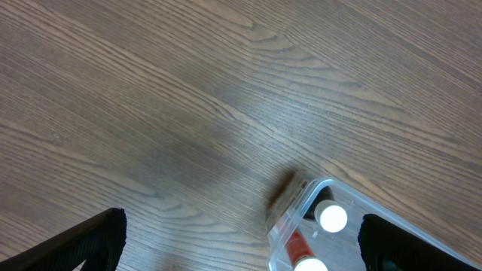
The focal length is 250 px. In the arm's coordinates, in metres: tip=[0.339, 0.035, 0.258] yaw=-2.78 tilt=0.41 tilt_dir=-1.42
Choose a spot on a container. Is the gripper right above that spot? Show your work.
Container: at (335, 247)
Going straight down, the gripper lands at: (225, 149)
Error right in the picture ≈ 0.173 m
Error up in the picture ≈ -0.156 m
Picture right, in the arm's axes = (cos(yaw), sin(yaw)) = (cos(-2.78), sin(-2.78)) = (-0.935, -0.354)
Picture up, in the arm's axes = (-sin(yaw), cos(yaw)) = (0.354, -0.935)
Move = error right · picture right + error up · picture up = 0.173 · (-0.935, -0.354) + (-0.156) · (0.354, -0.935) = (-0.217, 0.085) m
Target = tip + move = (0.339, 0.035) + (-0.217, 0.085) = (0.122, 0.120) m
Length of the move = √((-0.217)² + 0.085²) = 0.233 m
Lined up (within 0.02 m)? 0.233 ≥ 0.02, so no
